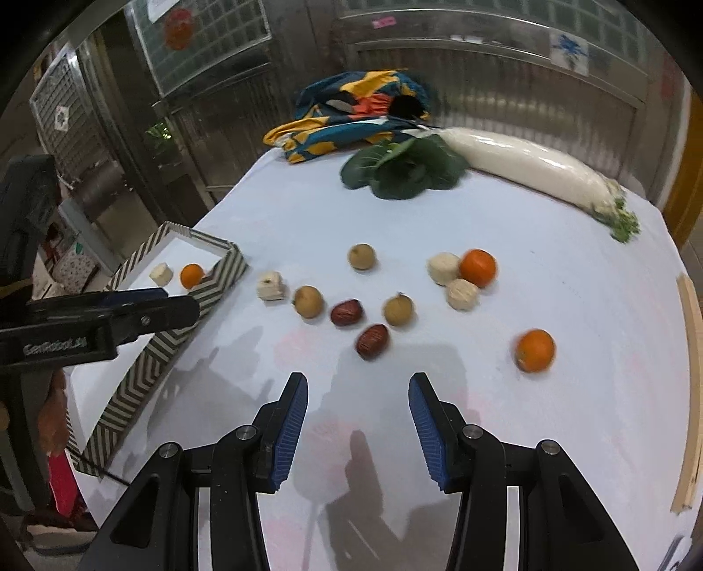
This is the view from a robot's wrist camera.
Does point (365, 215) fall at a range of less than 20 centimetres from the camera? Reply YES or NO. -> NO.
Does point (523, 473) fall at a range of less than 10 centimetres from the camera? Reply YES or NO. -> YES.
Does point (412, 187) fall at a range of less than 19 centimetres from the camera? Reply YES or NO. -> NO.
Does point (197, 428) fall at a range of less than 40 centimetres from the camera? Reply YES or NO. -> YES.
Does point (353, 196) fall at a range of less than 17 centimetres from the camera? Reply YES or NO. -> NO.
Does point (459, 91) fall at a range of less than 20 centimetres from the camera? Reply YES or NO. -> NO.
